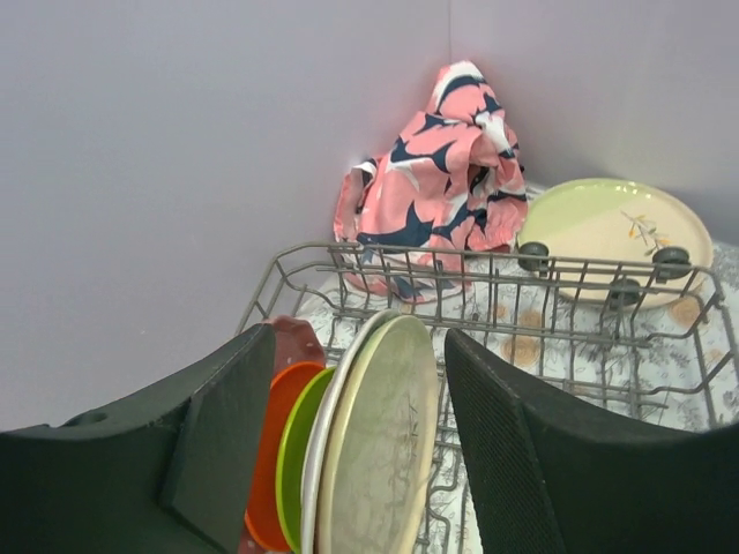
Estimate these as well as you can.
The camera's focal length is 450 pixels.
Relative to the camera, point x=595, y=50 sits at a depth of 0.51 m.
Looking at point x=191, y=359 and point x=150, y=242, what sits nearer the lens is point x=150, y=242.
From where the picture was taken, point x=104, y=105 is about 0.32 m away.
